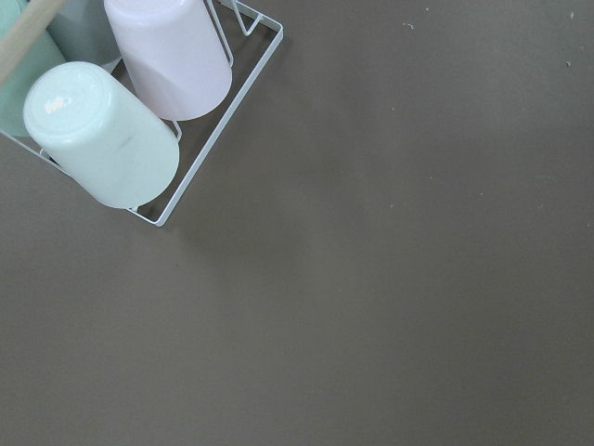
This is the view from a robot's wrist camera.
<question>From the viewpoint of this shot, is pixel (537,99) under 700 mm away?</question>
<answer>Yes.</answer>
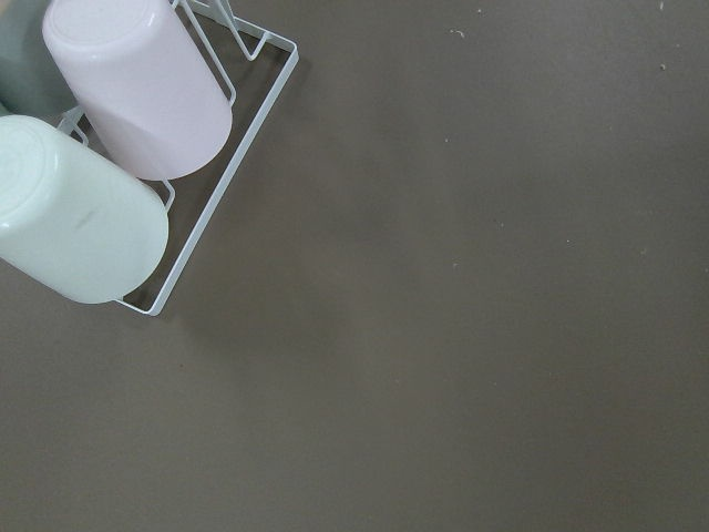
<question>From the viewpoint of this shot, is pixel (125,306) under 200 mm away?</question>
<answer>No.</answer>
